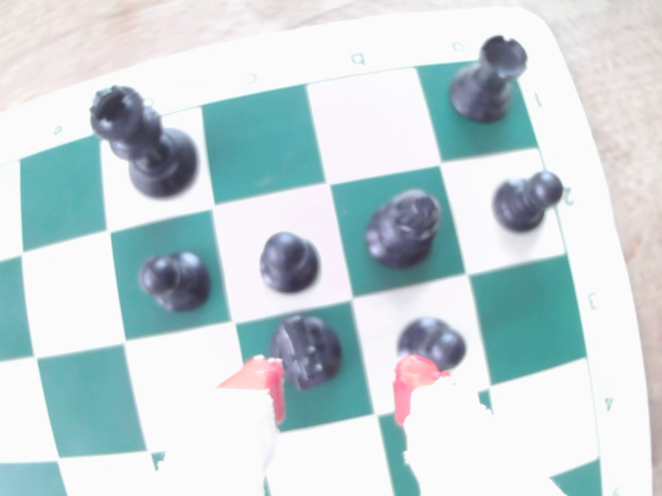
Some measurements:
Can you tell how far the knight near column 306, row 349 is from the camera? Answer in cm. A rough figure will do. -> 14 cm or so.
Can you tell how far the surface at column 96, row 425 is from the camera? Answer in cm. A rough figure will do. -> 17 cm or so.
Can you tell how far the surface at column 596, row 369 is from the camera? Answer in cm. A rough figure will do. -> 17 cm or so.
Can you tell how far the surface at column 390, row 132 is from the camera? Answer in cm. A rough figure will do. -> 19 cm or so.
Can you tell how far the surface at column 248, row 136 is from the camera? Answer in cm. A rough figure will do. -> 19 cm or so.
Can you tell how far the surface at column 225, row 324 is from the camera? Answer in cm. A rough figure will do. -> 17 cm or so.
